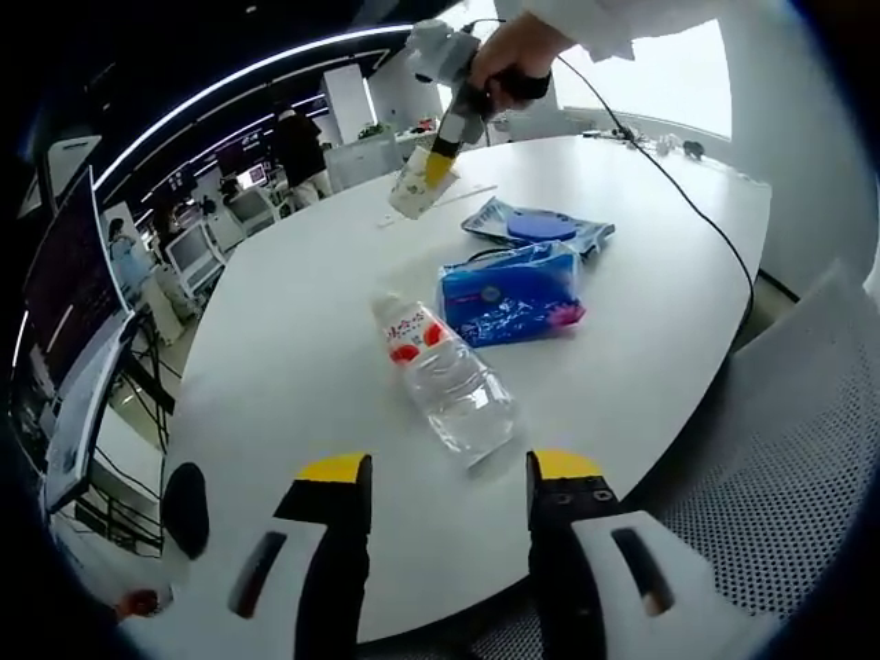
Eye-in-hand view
Which one is more in the foreground, the blue packet located at (512, 296) or the paper cup located at (410, 195)? Return JSON. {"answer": "blue packet"}
how wide is the blue packet located at (512, 296), more than 300 millimetres? Return JSON. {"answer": false}
